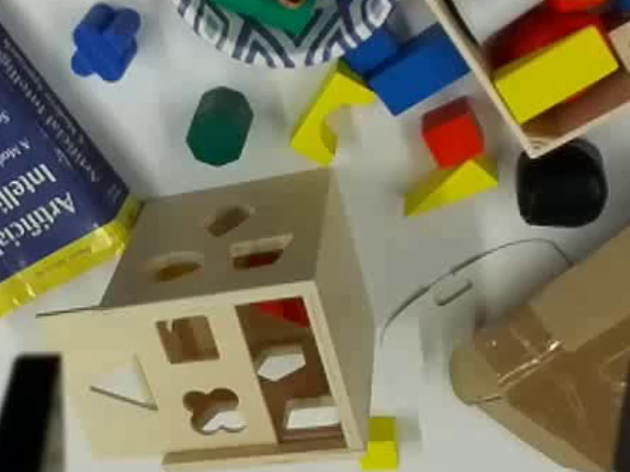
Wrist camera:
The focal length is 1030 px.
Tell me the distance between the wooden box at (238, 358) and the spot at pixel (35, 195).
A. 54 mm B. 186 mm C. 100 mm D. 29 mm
B.
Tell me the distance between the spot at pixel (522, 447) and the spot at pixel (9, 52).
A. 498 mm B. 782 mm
A.
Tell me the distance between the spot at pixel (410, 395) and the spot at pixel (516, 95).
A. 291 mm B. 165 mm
A.
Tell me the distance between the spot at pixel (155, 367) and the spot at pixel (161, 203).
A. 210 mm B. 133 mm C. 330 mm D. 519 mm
B.
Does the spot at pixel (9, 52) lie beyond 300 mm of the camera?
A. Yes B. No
A.
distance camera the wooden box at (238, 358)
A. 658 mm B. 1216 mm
A.
